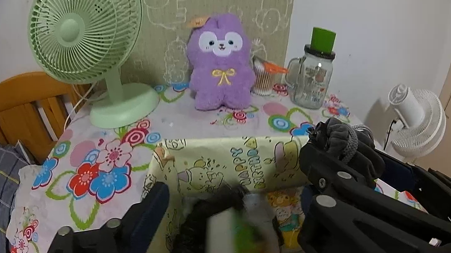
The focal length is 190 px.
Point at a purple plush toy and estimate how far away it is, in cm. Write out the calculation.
Position in the image: (218, 47)
Edge pixels: (191, 64), (249, 60)
Span in pixels = √((249 − 191)² + (64 − 60)²) = 58 px
Actual span ≈ 12.0 cm
Depth = focal length × actual span / span in pixels = 190 × 12.0 / 58 = 39.3 cm
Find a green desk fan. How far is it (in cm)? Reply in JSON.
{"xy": [77, 48], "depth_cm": 19.1}
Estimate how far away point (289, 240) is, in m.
0.166
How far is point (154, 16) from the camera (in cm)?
37.1
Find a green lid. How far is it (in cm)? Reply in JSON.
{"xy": [323, 38], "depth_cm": 33.4}
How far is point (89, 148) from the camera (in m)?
0.282
